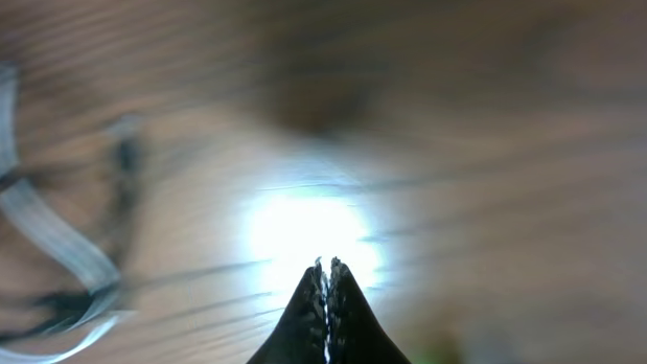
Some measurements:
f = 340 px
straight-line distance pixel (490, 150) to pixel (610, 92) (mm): 51
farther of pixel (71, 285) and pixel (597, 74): pixel (71, 285)
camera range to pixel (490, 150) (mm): 146
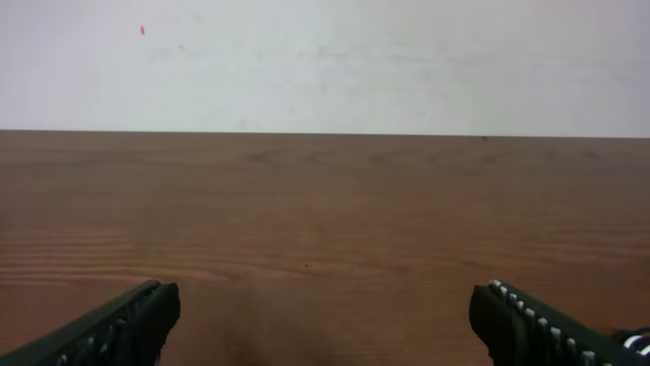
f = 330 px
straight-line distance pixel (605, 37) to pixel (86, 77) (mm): 878
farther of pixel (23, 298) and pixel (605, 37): pixel (605, 37)
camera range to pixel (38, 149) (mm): 487
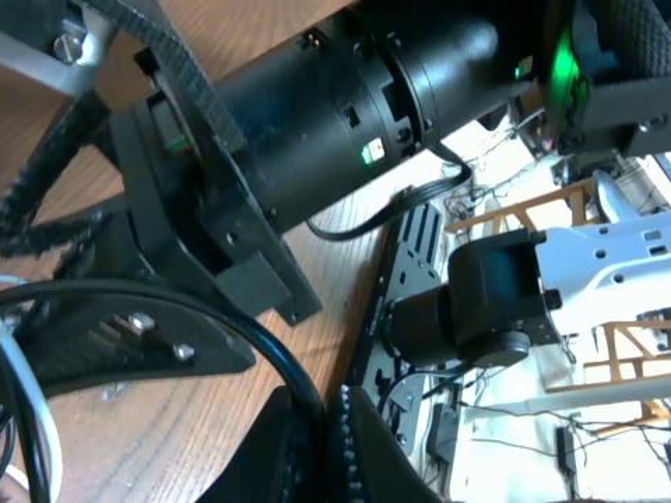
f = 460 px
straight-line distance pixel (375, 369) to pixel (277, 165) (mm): 280
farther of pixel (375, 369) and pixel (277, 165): pixel (375, 369)
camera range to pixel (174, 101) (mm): 125
